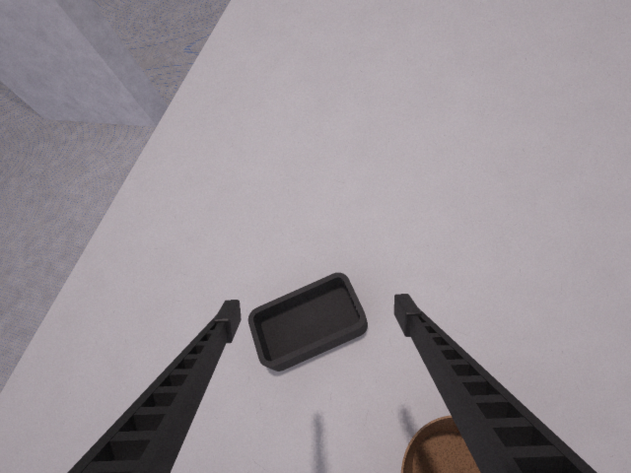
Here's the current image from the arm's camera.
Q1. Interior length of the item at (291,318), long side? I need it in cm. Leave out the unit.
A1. 10.1

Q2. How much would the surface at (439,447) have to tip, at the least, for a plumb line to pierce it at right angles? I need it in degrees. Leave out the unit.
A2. 0

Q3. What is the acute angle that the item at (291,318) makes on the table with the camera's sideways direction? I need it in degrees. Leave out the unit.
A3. 21

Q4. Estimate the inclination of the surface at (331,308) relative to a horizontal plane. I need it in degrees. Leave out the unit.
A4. 0

